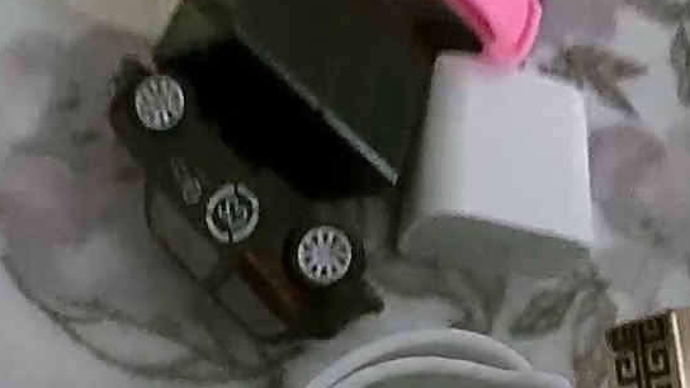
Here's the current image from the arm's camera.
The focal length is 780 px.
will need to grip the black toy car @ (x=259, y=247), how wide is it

2.5 cm

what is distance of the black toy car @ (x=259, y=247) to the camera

14.8 cm

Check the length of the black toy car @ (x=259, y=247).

6.3 cm

